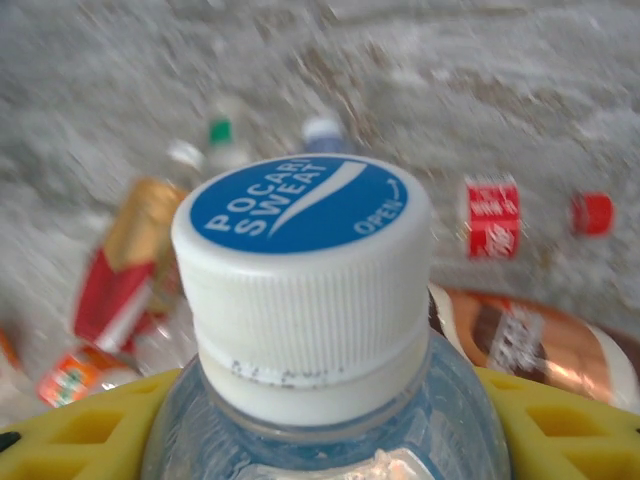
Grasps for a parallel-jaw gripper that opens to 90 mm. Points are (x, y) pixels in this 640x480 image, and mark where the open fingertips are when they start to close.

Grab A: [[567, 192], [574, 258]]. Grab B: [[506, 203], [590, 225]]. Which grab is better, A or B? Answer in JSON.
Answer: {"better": "A", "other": "finger_hits_object"}

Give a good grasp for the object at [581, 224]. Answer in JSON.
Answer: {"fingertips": [[543, 222], [613, 228]]}

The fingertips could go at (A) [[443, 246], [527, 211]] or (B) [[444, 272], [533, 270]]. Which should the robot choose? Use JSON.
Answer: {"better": "A", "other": "slips"}

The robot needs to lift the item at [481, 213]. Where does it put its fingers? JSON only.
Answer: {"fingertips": [[441, 229], [526, 224]]}

